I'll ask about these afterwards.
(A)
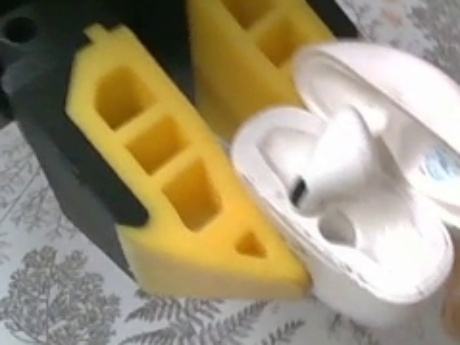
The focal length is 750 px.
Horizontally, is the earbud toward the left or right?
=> right
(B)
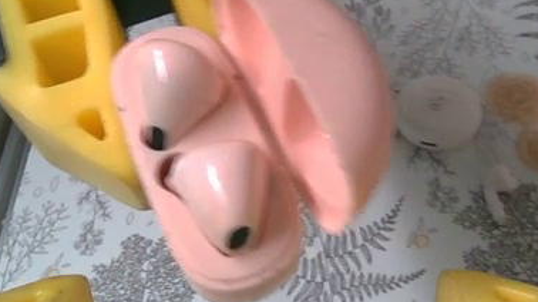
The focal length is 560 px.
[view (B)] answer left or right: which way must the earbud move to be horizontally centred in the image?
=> right
